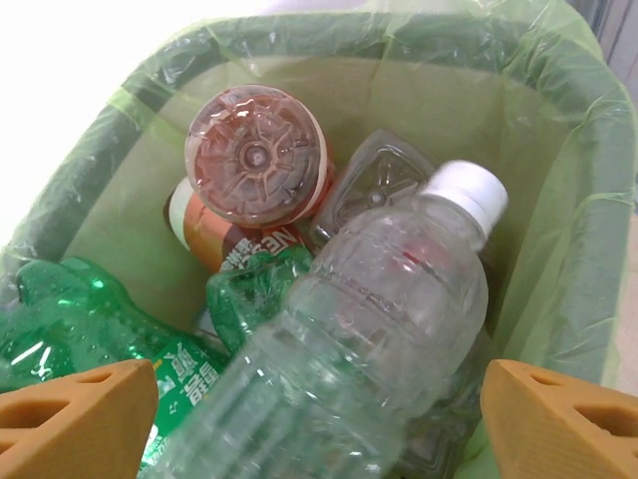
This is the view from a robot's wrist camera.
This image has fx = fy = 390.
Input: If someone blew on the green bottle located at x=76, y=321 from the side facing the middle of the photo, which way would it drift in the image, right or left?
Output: left
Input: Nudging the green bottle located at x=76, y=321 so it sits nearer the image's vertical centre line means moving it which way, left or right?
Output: right
